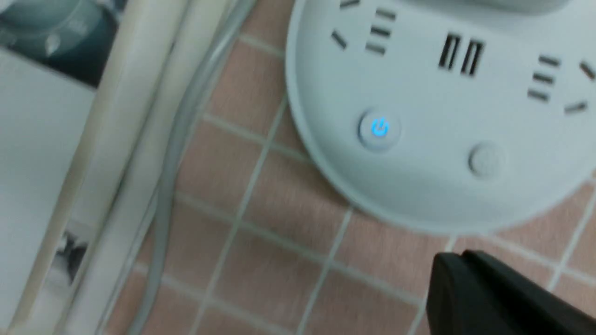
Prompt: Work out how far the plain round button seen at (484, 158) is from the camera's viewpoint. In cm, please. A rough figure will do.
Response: 16 cm, roughly.

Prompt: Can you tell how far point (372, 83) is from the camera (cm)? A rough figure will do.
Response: Around 17 cm.

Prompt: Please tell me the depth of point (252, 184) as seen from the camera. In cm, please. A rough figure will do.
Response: 20 cm, roughly.

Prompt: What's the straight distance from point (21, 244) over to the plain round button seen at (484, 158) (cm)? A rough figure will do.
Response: It's about 19 cm.

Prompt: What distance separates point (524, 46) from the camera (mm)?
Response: 163 mm, roughly.

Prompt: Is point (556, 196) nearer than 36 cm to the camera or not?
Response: yes

